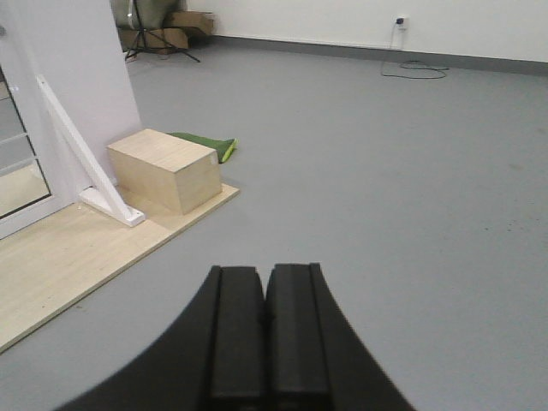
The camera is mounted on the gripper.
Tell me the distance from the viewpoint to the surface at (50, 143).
Around 1.73 metres.
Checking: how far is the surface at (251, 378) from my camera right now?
The camera is 0.09 metres from the surface at (251, 378).
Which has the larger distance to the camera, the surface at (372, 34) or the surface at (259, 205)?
The surface at (372, 34) lies farther out.
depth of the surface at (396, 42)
Its depth is about 3.38 metres.
